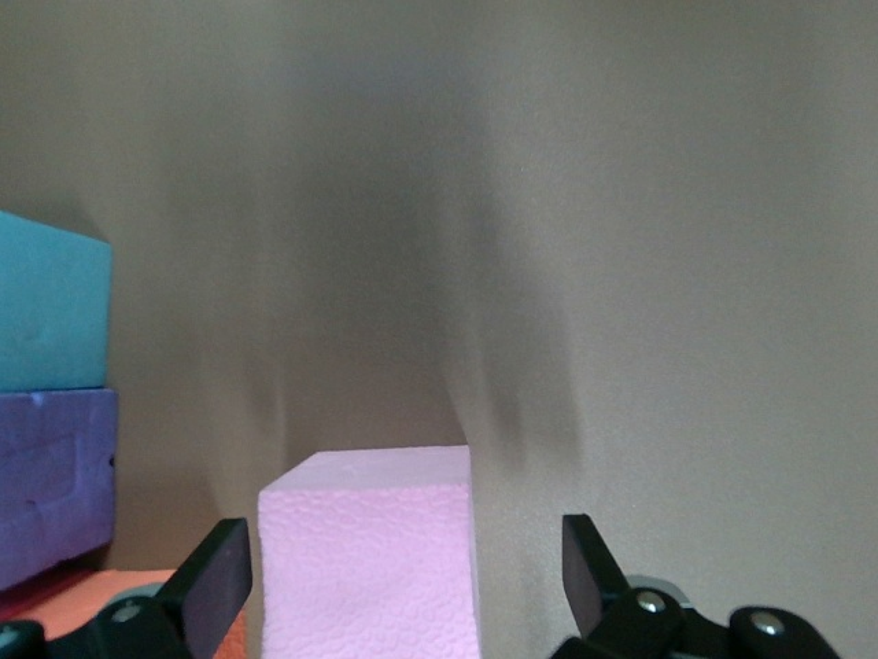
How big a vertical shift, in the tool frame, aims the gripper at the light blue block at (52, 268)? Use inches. up: 3.1 inches
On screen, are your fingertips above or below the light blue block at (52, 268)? below
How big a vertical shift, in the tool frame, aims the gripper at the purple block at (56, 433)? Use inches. up: 0.9 inches
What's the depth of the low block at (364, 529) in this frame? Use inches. 5.6 inches
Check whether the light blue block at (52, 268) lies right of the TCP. no
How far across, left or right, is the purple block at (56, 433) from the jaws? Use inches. left: 4.9 inches
